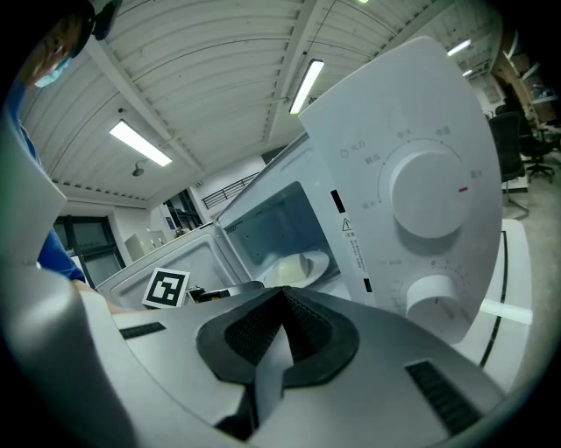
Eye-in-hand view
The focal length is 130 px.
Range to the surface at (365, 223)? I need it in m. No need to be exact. 0.08 meters, roughly.
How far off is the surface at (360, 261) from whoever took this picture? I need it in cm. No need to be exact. 12 centimeters.
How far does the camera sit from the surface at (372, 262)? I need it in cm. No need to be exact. The camera is 9 centimeters from the surface at (372, 262).
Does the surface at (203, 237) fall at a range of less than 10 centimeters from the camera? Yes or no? no
